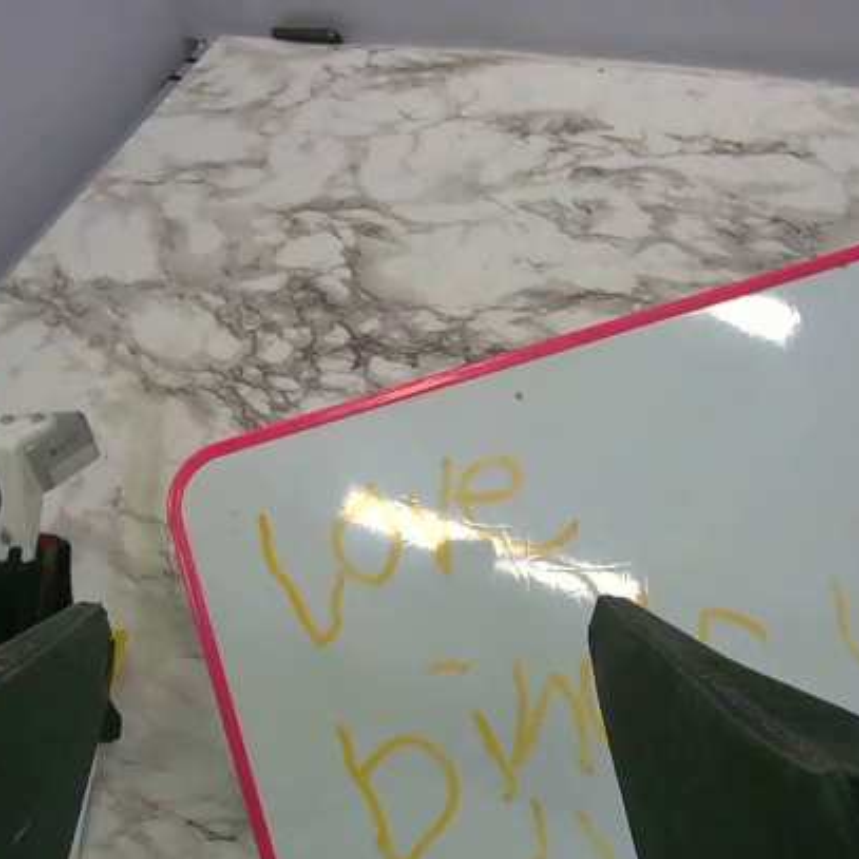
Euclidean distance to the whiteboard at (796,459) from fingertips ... 22.5 centimetres
